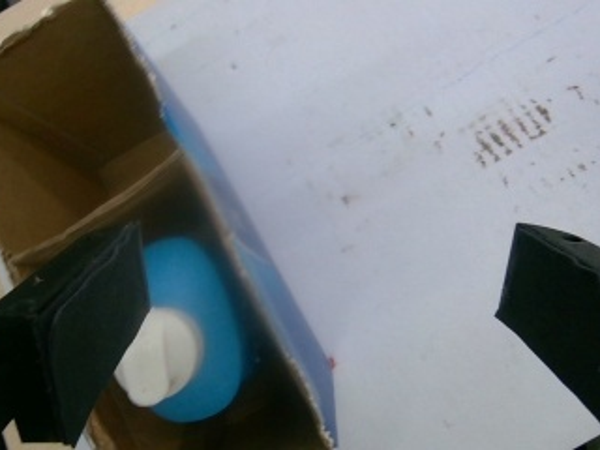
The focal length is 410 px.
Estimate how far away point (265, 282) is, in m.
0.22
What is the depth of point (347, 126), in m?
0.35
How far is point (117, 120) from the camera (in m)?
0.31
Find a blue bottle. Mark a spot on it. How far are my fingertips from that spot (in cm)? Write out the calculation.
Where the fingertips would meet: pixel (318, 252), depth ≈ 11.4 cm
Blue bottle: pixel (195, 317), depth ≈ 16.7 cm
Forward = object depth - fingertip depth = 16.7 - 11.4 = 5.3 cm
Right of the fingertips ≈ -4.6 cm
Down from the fingertips ≈ 3.0 cm
Total distance = √(forward² + right² + down²) = √(5.3² + (-4.6)² + 3.0²) = 7.6 cm
